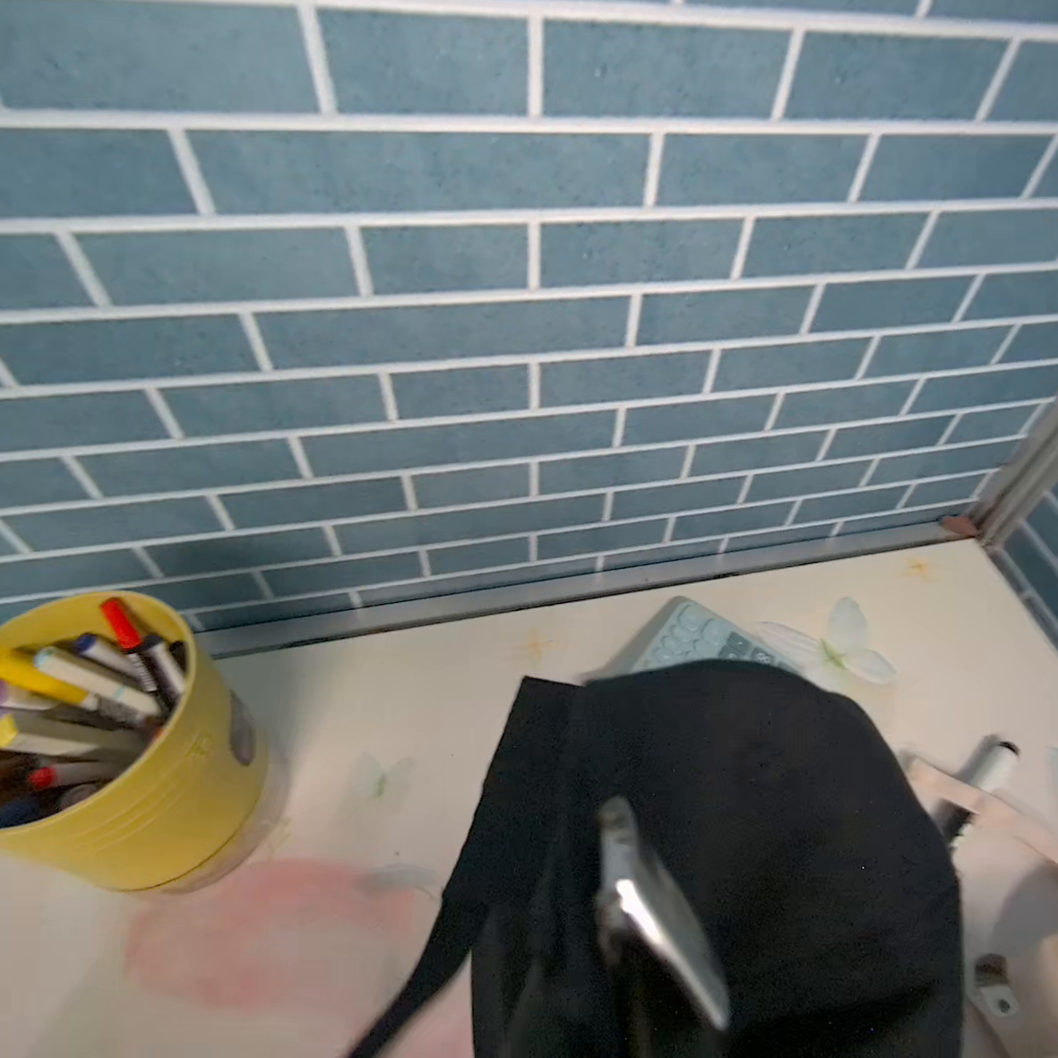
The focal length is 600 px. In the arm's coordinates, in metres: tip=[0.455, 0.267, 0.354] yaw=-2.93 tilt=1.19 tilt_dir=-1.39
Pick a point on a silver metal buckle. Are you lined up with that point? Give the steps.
Silver metal buckle: at (657, 915)
Spot straight below the gripper: (555, 1049)
Gap right in the picture: about 0.007 m
Gap up in the picture: about -0.007 m, after correcting for the viewing angle (in raw pixels, the point is above the landing spot)
Picture right, in the arm's axes = (cos(yaw), sin(yaw)) = (cos(-2.93), sin(-2.93)) = (-0.978, -0.210)
Picture up, in the arm's axes = (-sin(yaw), cos(yaw)) = (0.210, -0.978)
Move = gap right * picture right + gap up * picture up = 0.007 * (-0.978, -0.210) + (-0.007) * (0.210, -0.978) = (-0.008, 0.005) m
New position = tip + move = (0.455, 0.267) + (-0.008, 0.005) = (0.447, 0.272) m
Distance to move = sqrt((-0.008)^2 + 0.005^2) = 0.009 m
Lined up (within 0.02 m)? 0.009 < 0.02, so yes
